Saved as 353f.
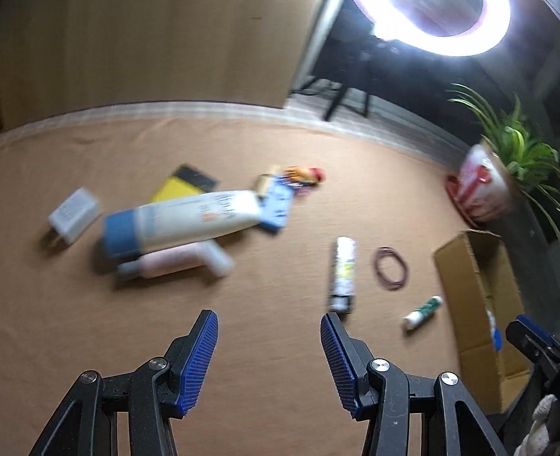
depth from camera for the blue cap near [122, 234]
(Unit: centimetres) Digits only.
17.2
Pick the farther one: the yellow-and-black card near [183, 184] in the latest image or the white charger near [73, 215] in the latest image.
yellow-and-black card
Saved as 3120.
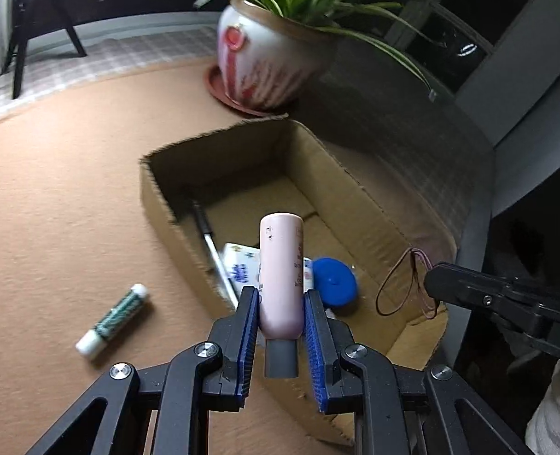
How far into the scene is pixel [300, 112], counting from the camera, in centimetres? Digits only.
42.4
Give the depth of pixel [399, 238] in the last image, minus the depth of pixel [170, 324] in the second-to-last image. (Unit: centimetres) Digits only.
8.2
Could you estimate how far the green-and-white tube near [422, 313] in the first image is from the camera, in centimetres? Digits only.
23.6
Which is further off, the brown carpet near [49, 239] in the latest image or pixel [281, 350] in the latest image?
brown carpet near [49, 239] in the latest image
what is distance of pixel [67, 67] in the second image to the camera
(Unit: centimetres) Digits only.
29.5
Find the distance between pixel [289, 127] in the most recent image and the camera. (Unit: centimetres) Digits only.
28.7
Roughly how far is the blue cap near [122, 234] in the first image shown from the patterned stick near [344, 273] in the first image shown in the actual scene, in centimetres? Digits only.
20.7
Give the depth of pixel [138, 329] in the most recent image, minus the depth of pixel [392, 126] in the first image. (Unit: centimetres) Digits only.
-34.8
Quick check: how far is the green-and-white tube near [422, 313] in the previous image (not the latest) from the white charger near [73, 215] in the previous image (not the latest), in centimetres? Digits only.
37.7
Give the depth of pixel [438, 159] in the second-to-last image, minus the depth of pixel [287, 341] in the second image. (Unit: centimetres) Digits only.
43.0
